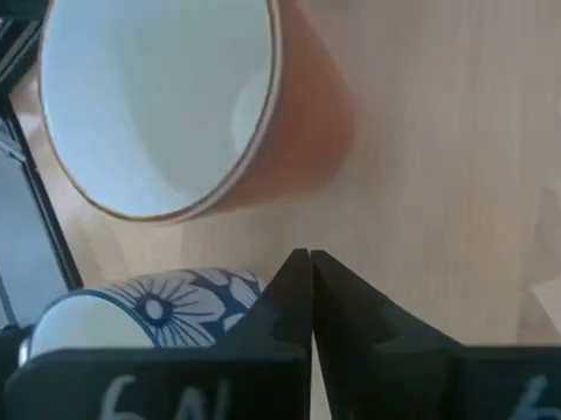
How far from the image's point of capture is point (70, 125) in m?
0.13

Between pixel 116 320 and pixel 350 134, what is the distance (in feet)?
0.47

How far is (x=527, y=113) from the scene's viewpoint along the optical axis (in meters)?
0.17

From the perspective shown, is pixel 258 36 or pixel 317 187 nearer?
pixel 258 36

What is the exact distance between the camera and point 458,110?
0.592 ft

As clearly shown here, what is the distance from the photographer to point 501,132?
173 millimetres

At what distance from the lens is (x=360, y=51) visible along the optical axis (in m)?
0.20

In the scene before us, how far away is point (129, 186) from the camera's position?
11.8cm

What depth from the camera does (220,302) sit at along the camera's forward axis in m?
0.17

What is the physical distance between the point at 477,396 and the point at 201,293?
0.480 ft

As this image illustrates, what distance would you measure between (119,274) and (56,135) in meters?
0.40

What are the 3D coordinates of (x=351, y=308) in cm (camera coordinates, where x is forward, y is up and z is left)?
(7.2, -1.9, -1.3)

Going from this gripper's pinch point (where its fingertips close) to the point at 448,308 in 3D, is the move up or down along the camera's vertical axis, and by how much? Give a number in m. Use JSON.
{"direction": "down", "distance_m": 0.029}

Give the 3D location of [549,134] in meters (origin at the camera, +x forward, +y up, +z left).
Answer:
(0.165, 0.033, -0.117)

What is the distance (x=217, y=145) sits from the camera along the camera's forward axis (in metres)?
0.10

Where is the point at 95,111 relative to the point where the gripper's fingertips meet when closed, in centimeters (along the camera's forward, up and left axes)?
(1.3, 5.1, 6.9)

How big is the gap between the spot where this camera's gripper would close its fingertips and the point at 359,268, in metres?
0.10

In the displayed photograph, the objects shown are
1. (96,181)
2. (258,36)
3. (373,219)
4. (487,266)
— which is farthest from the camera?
(373,219)

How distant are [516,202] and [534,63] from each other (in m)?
0.06

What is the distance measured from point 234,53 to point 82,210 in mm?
489

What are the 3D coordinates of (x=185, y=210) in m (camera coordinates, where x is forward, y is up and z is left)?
(0.111, 0.000, 0.028)

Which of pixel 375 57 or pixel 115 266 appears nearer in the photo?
pixel 375 57

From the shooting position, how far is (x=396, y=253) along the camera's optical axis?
0.19m

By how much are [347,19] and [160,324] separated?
0.18m

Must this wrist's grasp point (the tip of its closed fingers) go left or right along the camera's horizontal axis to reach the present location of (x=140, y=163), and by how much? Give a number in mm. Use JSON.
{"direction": "left", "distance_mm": 52}

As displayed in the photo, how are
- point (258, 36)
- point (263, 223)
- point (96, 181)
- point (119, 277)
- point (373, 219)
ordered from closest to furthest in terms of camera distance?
point (258, 36) < point (96, 181) < point (373, 219) < point (263, 223) < point (119, 277)

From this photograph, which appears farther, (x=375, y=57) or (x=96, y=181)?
(x=375, y=57)
